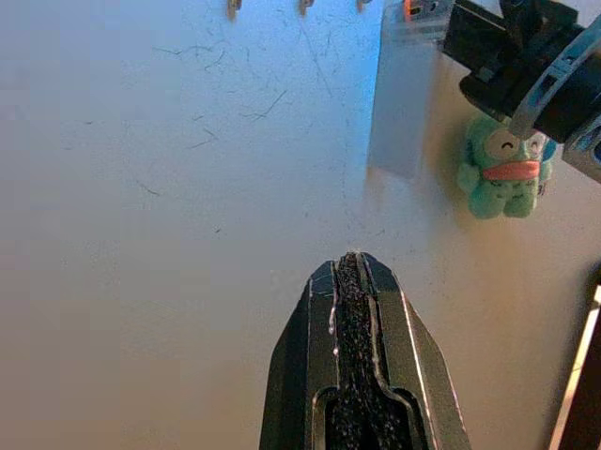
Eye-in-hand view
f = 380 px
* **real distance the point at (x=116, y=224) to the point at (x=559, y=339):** 43.7 cm
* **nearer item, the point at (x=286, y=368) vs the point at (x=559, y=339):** the point at (x=286, y=368)
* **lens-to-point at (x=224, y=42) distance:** 19.5 cm
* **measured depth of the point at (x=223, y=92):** 20.3 cm
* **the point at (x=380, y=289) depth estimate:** 8.5 cm
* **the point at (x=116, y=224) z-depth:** 21.0 cm
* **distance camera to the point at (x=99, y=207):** 20.3 cm
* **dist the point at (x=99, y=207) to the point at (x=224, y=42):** 10.8 cm
